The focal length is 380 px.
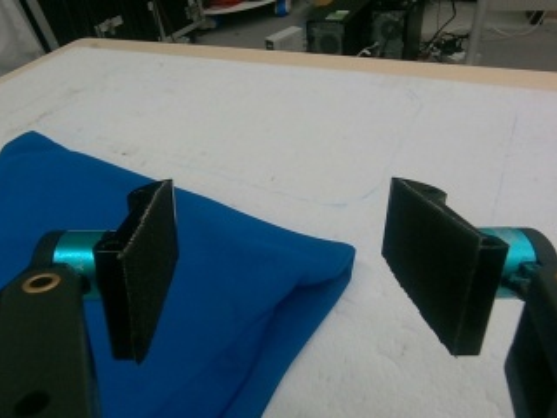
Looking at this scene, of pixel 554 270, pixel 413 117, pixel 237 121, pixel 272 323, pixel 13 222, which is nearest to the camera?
pixel 554 270

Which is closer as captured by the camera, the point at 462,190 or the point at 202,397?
the point at 202,397

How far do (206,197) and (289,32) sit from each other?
1.846 m

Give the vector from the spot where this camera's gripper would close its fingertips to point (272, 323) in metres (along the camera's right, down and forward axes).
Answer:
(-0.002, 0.053, 0.086)

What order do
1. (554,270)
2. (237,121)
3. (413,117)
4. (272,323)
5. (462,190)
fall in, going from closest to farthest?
(554,270) → (272,323) → (462,190) → (413,117) → (237,121)

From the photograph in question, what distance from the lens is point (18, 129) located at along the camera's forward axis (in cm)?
41.8

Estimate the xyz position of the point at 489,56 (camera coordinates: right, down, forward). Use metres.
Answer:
(0.965, -0.701, 1.823)

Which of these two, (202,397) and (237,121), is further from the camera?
(237,121)

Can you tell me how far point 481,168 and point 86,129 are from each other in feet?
1.230

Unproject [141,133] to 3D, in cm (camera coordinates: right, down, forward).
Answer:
(-13.9, -7.7, 37.3)

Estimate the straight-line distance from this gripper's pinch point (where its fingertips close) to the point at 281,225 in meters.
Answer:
0.144

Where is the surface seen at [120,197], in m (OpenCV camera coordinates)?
(-0.127, -0.009, 0.294)

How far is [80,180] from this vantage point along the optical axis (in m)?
0.316

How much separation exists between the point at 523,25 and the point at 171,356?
8.020 ft

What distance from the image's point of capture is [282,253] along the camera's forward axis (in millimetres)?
219

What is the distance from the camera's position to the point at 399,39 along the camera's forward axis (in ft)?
5.182

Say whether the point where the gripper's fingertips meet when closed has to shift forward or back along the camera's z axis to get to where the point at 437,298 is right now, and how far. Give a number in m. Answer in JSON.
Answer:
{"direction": "back", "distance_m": 0.025}

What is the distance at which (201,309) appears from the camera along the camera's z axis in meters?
0.204

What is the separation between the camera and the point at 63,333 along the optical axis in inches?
2.10

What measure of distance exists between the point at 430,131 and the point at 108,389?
288 millimetres

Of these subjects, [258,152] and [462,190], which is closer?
[462,190]

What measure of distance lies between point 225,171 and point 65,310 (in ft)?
0.835

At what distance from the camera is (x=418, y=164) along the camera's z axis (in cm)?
28.6

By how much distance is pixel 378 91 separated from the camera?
1.221 ft

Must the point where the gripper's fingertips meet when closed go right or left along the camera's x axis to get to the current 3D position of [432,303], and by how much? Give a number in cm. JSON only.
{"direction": "right", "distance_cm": 3.7}

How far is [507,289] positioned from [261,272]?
14.5 cm

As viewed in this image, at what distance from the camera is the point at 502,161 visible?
0.278m
